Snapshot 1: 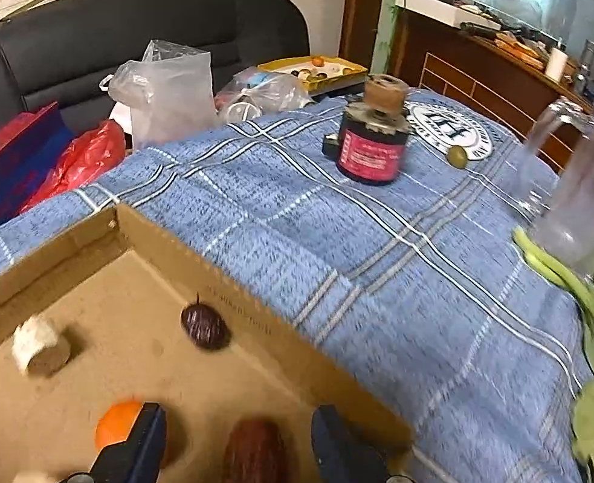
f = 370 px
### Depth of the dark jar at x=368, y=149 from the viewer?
28.6 cm

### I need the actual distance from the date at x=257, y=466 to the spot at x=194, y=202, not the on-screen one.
17.8 cm

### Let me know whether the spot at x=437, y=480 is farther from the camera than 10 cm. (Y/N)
Y

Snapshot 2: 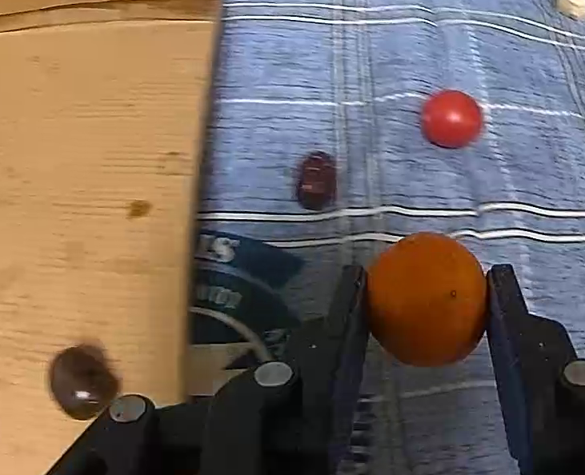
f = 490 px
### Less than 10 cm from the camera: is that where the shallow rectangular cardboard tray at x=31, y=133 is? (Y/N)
N

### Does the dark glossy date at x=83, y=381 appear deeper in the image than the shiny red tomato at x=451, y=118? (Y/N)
N

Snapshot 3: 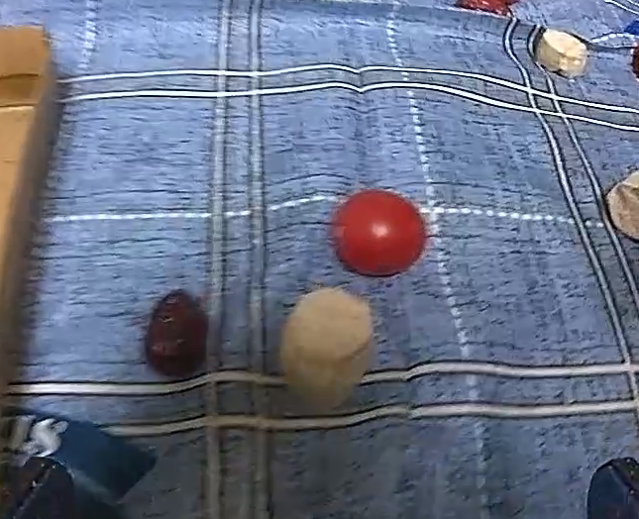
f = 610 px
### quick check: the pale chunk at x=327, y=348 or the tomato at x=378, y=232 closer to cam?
the pale chunk

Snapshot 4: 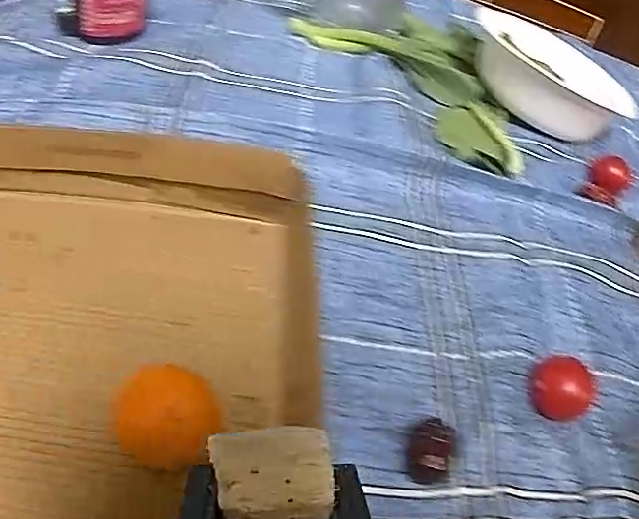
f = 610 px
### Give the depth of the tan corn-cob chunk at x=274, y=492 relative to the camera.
9.8 cm

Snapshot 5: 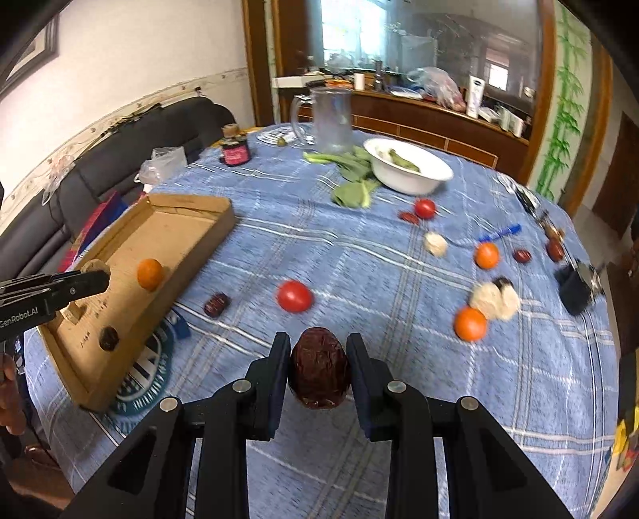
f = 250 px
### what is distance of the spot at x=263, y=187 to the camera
38.8 cm

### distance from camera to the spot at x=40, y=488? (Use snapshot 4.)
18.0 cm

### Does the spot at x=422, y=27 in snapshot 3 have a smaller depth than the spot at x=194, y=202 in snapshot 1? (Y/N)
N

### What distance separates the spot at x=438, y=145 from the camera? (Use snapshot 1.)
38.1 cm

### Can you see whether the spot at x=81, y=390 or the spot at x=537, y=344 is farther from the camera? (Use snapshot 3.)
the spot at x=537, y=344

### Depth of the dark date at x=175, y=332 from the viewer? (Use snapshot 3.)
18.2 cm

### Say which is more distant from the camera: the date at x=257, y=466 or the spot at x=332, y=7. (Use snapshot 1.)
the spot at x=332, y=7

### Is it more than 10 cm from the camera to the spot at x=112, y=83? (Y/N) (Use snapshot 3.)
Y

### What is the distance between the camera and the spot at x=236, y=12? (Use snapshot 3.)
29.5 cm

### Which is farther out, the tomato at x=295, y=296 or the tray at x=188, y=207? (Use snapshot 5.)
the tray

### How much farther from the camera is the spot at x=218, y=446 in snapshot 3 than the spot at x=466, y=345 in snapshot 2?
6.7 cm

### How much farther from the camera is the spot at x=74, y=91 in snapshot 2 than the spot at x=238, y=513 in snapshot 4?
16.0 cm

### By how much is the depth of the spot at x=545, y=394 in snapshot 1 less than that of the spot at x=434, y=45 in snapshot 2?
9.1 cm

